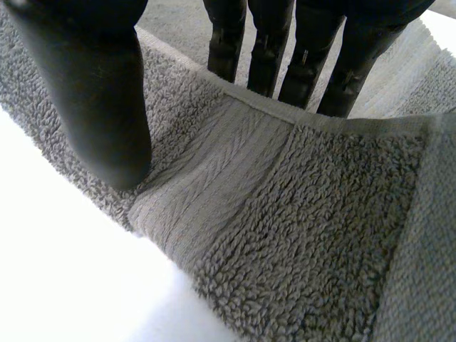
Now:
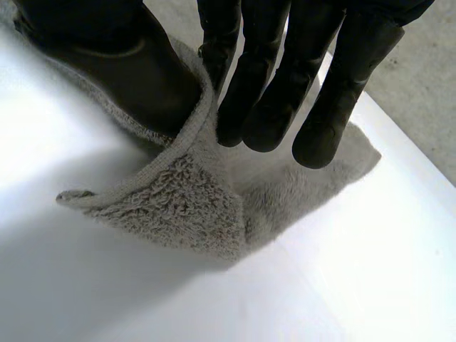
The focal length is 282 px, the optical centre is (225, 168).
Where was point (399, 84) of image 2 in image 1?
out of view
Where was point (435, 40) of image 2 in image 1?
out of view
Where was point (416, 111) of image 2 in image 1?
out of view
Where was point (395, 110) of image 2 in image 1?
out of view
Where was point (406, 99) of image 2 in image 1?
out of view
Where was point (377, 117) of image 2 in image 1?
out of view
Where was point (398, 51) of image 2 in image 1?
out of view
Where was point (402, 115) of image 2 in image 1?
out of view
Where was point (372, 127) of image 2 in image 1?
out of view
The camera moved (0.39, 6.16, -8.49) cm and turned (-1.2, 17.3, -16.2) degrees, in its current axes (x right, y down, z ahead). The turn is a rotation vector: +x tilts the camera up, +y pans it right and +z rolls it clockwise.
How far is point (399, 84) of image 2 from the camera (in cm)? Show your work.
Match in image 1: out of view, so can't triangulate
Depth ≈ 58.0 cm
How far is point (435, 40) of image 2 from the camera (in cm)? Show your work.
Match in image 1: out of view, so can't triangulate
Depth ≈ 52.6 cm
